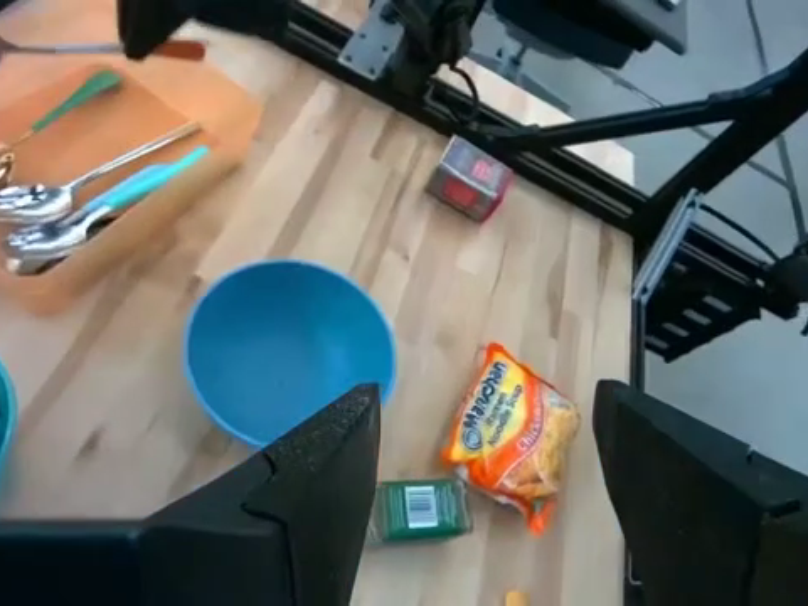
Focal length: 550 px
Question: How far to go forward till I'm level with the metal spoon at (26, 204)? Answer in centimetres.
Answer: Approximately 31.1 centimetres

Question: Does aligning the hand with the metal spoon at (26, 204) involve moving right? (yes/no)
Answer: No

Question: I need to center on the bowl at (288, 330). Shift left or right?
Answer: Left

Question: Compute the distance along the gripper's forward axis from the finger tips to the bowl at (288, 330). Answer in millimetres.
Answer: Approximately 322 millimetres

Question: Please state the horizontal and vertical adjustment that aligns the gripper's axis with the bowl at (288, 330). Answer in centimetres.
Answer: Left 13.7 centimetres, down 11.7 centimetres

